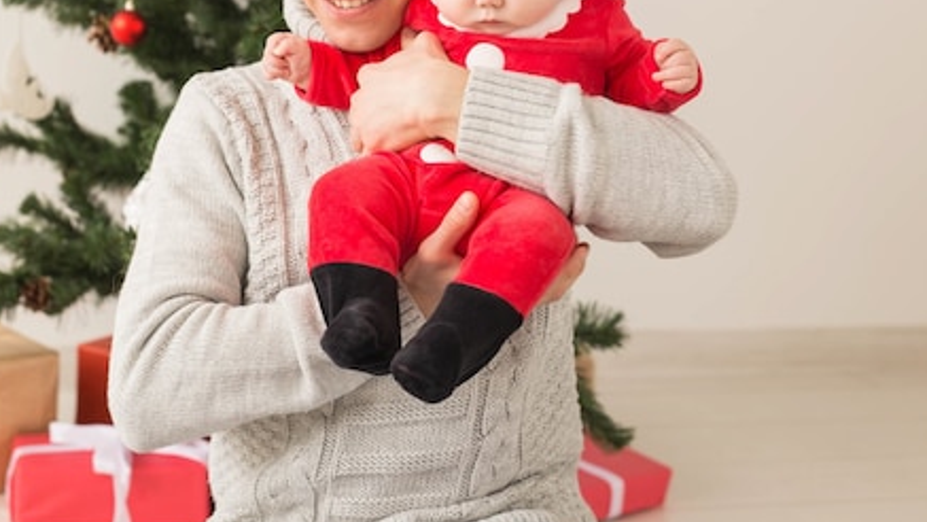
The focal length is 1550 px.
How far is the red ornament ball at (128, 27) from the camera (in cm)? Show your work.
Endpoints: (116, 11), (137, 42)
True size ≈ 5.9 cm
Apparent size = √((137 - 116)² + (42 - 11)²) = 37 px
Depth = focal length · true size / apparent size = 1550 · 5.9 / 37 = 247.2 cm
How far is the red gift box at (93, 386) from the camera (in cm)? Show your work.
Endpoints: (93, 339), (93, 424)
True size ≈ 15.1 cm
Apparent size = 424 - 339 = 85 px
Depth = focal length · true size / apparent size = 1550 · 15.1 / 85 = 275.4 cm
